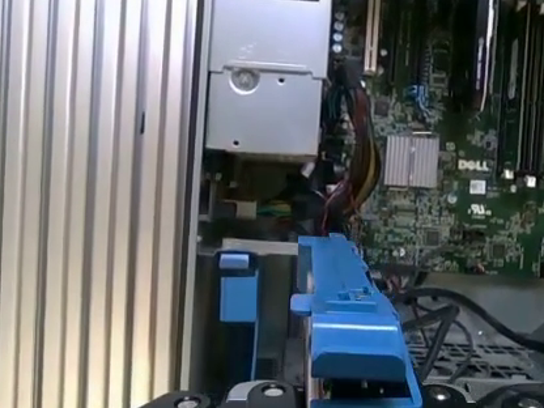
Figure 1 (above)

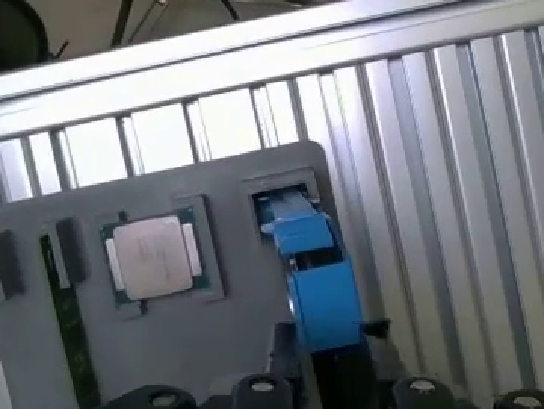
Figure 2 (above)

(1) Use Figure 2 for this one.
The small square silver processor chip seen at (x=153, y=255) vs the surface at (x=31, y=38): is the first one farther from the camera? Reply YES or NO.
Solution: NO
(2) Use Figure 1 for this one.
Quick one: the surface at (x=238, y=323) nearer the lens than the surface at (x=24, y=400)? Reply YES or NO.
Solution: YES
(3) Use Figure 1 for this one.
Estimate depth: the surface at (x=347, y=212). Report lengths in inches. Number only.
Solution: 15.4
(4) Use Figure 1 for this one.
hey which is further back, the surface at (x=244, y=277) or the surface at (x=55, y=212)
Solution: surface at (x=55, y=212)
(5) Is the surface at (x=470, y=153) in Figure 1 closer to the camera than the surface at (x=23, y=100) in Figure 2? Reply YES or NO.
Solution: NO
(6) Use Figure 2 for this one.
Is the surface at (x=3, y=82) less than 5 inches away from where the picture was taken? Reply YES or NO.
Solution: NO
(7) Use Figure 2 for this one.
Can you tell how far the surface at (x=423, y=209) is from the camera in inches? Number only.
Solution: 13.6
